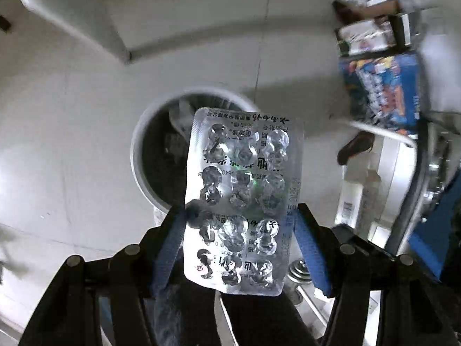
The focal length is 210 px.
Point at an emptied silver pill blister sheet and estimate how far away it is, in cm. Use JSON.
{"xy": [244, 158], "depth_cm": 12.3}
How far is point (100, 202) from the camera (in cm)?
57.6
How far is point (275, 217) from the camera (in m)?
0.117
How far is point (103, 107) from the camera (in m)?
0.533
